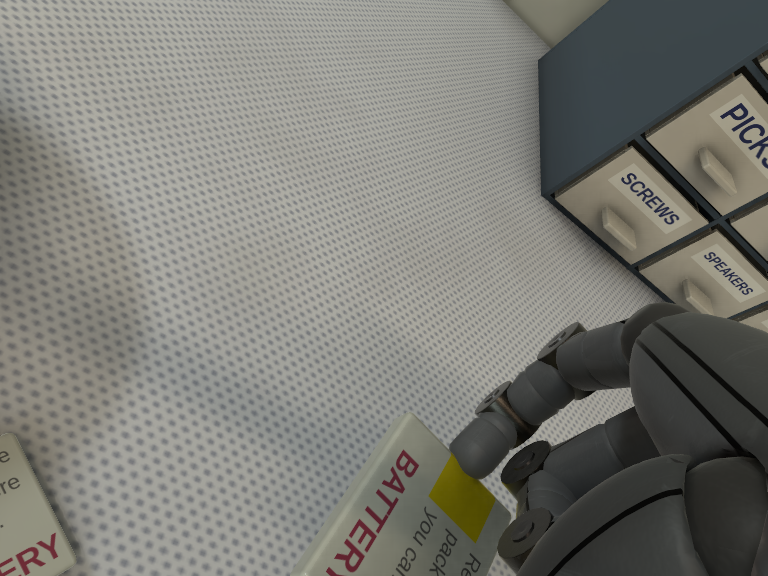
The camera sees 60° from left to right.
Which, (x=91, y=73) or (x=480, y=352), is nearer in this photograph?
(x=91, y=73)

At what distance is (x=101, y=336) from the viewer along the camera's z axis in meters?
0.194

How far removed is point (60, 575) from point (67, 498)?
18 mm

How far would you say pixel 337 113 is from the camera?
1.066 feet

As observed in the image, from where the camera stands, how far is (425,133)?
372 millimetres

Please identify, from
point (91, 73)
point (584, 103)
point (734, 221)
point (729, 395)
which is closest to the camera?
point (729, 395)

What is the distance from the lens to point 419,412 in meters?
0.267

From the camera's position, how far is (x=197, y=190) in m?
0.244

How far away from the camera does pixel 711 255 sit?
1.466ft

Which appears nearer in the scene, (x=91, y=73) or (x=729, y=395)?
(x=729, y=395)

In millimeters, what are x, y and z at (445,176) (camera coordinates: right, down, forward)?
(34, -62, 365)

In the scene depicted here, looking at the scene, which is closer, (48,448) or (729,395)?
(729,395)

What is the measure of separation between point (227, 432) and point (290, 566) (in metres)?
0.045

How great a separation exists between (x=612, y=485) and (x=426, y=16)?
0.419m

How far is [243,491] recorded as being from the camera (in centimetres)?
20.1

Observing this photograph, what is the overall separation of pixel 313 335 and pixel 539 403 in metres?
0.114

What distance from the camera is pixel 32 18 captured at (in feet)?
0.756

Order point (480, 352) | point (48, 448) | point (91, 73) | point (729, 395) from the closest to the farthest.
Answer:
point (729, 395) → point (48, 448) → point (91, 73) → point (480, 352)

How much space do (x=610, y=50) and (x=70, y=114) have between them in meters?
0.372

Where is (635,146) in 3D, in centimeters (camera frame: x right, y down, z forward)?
(20.0, -11.3, 52.7)

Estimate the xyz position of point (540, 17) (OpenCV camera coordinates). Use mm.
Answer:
(134, -232, 568)

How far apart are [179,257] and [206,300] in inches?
0.68

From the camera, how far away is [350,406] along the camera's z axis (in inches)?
9.64
